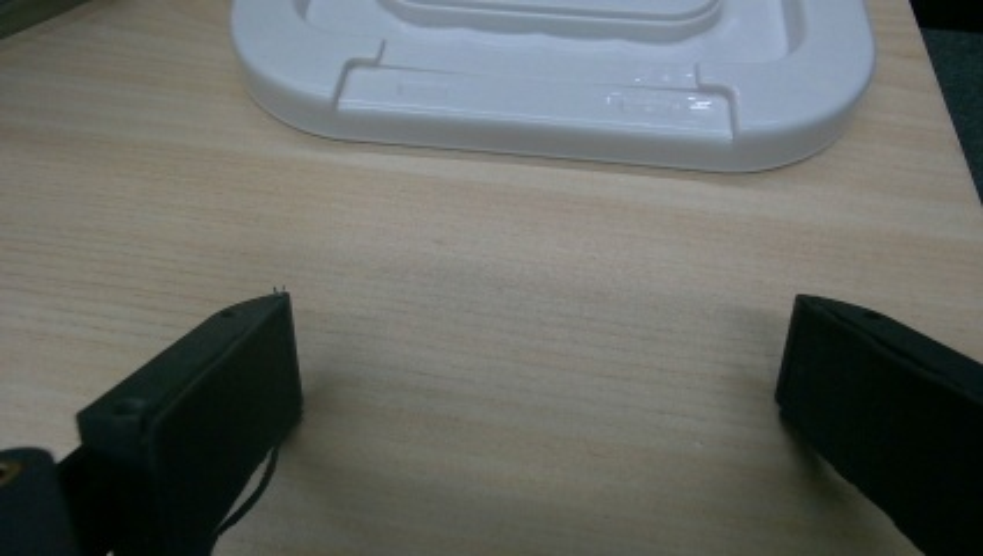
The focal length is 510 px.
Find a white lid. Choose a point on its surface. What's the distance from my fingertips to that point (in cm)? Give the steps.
Where the fingertips would meet: at (530, 307), depth ≈ 11.2 cm
White lid: at (557, 82), depth ≈ 12.4 cm
Ahead = object depth - fingertip depth = 12.4 - 11.2 = 1.2 cm
Right of the fingertips ≈ 0.8 cm
Down from the fingertips ≈ -5.5 cm
Distance = √(ahead² + right² + down²) = √(1.2² + 0.8² + (-5.5)²) = 5.7 cm
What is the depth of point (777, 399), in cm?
9.6
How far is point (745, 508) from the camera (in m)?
0.089
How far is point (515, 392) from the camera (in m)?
0.099
